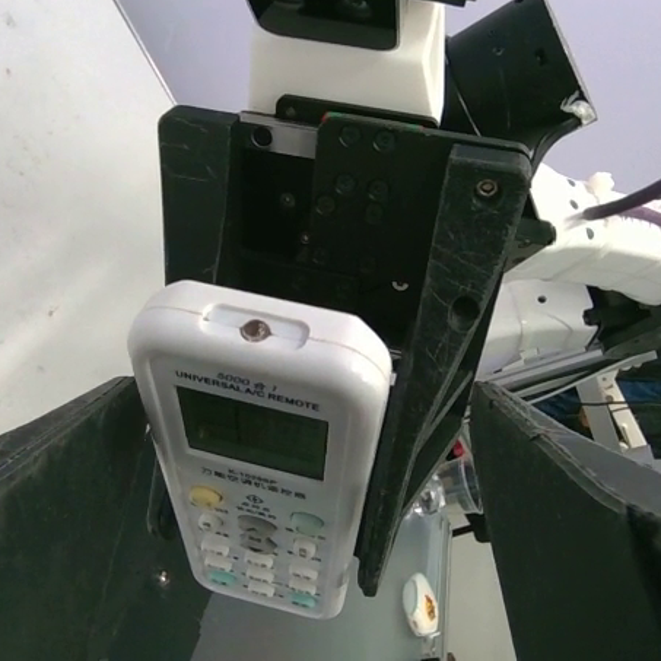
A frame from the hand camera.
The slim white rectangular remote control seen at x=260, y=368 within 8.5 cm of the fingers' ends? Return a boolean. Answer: True
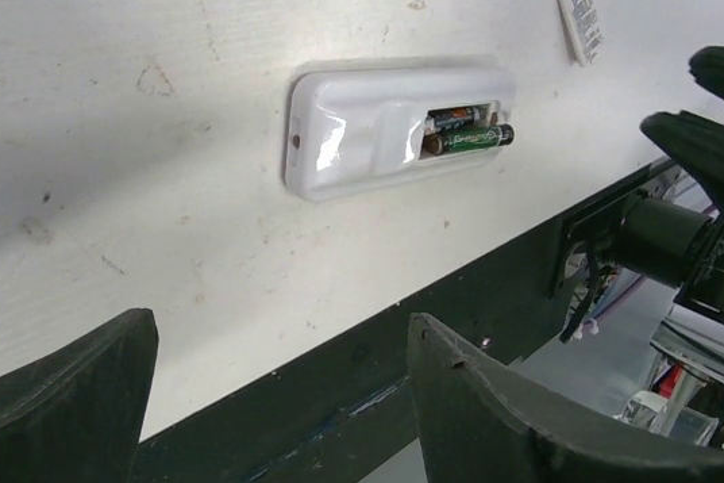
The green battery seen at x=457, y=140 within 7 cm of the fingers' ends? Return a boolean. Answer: False
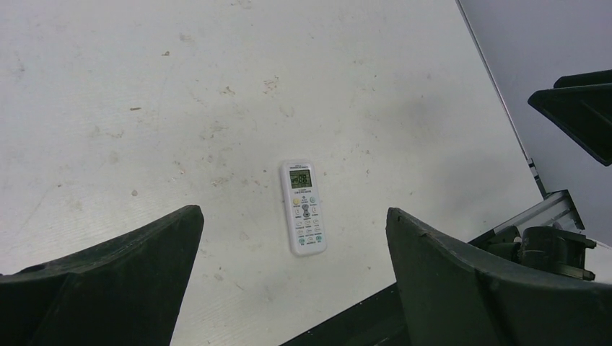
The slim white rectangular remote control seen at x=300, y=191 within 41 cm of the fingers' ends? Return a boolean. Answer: True
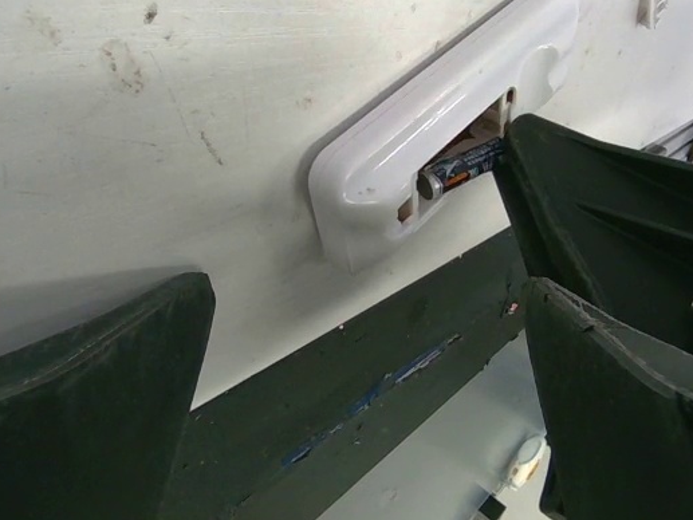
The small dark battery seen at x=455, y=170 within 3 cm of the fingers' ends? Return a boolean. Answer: False
